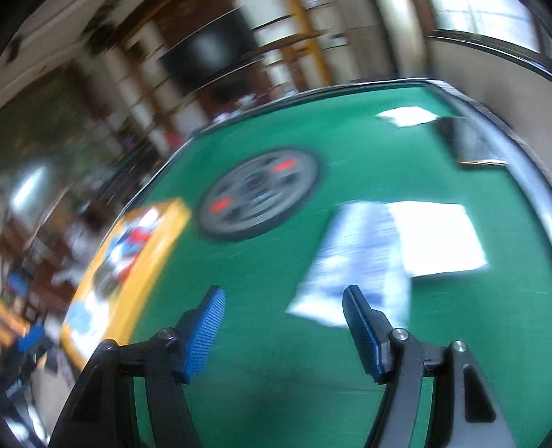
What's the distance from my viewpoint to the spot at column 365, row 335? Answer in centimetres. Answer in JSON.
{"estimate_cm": 7.4}
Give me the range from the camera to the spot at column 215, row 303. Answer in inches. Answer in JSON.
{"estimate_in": 4.0}
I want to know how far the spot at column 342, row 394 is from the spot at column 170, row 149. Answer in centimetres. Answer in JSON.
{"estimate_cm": 324.4}
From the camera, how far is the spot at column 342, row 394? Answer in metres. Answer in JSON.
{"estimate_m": 0.119}
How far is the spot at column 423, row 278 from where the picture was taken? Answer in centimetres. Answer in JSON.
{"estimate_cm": 15.3}
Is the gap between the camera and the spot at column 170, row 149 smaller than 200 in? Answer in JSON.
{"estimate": true}
